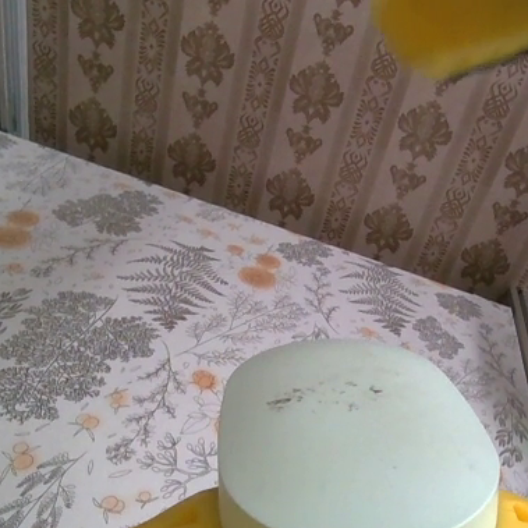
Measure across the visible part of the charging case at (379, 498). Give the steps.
True size ~ 3.4 cm
Edge pixels: (219, 498), (498, 498)
Size in the image = 498 - 219 = 279 px
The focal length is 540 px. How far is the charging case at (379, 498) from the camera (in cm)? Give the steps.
Depth = focal length * true size / size in the image = 540 * 3.4 / 279 = 6.6 cm
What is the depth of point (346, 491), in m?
0.064
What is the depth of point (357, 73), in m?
0.644
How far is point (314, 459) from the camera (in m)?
0.068
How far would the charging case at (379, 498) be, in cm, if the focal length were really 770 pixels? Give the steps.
Depth = focal length * true size / size in the image = 770 * 3.4 / 279 = 9.4 cm
